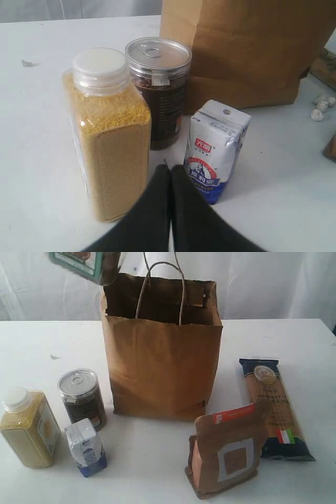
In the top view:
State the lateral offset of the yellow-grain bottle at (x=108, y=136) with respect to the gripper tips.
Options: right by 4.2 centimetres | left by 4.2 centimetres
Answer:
left by 4.2 centimetres
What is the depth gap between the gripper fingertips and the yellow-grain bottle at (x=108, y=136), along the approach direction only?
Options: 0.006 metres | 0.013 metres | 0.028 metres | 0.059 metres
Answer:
0.059 metres
